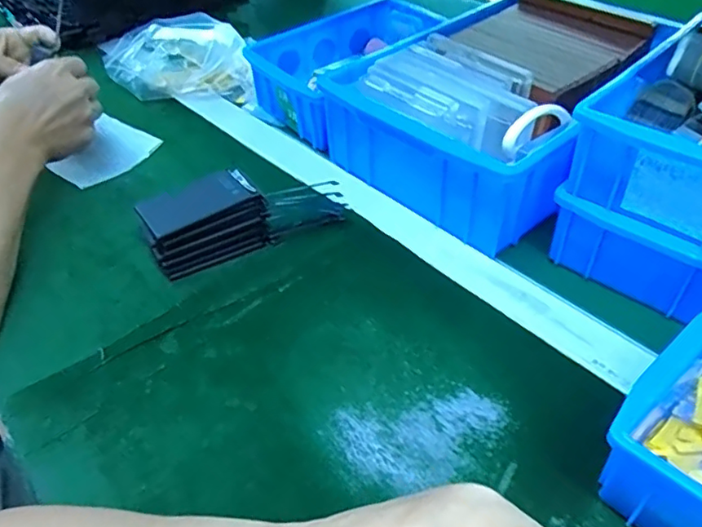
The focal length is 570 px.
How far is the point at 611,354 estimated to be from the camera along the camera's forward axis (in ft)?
1.22

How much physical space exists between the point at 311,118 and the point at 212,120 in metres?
0.12

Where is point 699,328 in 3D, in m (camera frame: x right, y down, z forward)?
(0.177, 0.034, 0.302)

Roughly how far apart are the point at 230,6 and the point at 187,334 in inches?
26.52

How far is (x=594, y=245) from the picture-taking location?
40.2cm

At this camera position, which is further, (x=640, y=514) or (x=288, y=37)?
(x=288, y=37)

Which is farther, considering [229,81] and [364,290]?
[229,81]

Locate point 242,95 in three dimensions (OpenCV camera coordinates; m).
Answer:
(-0.126, -0.193, 0.664)

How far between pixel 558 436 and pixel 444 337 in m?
0.09

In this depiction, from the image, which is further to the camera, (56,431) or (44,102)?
(44,102)

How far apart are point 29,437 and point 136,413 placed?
0.206 feet

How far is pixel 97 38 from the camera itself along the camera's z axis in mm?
784

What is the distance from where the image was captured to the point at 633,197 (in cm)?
36.6

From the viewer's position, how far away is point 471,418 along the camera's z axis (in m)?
0.34

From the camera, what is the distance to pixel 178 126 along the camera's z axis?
0.61 m

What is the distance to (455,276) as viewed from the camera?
418mm

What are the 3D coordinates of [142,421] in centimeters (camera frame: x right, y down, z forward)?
(-12.8, 9.7, 33.9)

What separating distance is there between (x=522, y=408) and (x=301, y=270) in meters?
0.18

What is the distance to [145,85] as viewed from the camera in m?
0.68

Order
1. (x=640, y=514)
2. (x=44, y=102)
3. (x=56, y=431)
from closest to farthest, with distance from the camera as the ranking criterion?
(x=640, y=514) → (x=56, y=431) → (x=44, y=102)

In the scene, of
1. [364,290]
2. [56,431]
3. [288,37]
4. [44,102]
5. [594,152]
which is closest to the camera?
[56,431]

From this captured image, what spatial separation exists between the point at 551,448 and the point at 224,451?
0.610 ft

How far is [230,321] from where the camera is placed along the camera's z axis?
39.9 centimetres
